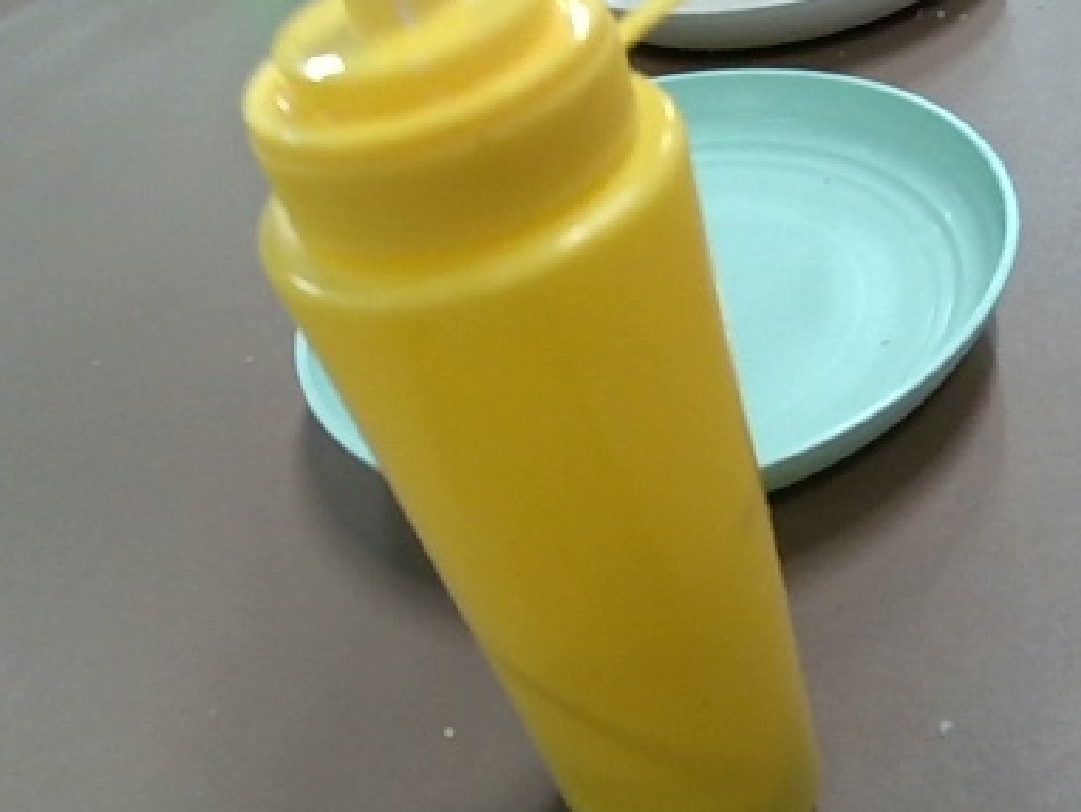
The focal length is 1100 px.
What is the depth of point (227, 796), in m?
0.232
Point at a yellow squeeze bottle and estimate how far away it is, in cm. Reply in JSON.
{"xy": [485, 250], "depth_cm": 10.1}
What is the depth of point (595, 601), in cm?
13.6
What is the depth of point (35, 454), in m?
0.337
